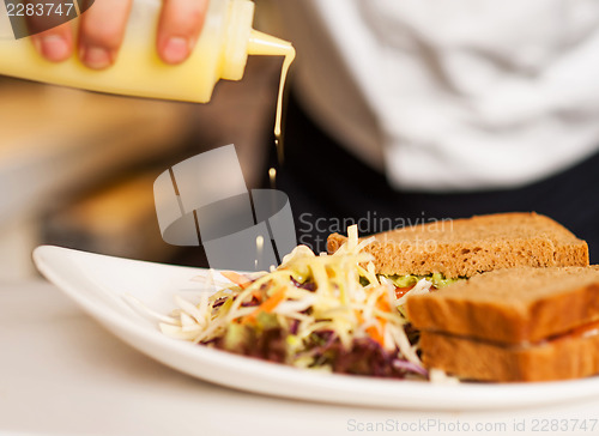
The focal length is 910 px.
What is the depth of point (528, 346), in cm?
31.6
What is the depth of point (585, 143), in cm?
49.9
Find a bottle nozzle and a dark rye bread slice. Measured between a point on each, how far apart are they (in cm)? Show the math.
Bottle nozzle: at (267, 44), depth ≈ 39.5 cm
Dark rye bread slice: at (473, 246), depth ≈ 42.7 cm
Offset in the image plane ≈ 13.1 cm
Depth offset = 42.7 - 39.5 = 3.2 cm
Distance = sqrt(offset in the image plane^2 + depth offset^2) = sqrt(13.1^2 + 3.2^2) = 13.5 cm
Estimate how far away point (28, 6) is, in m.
0.386
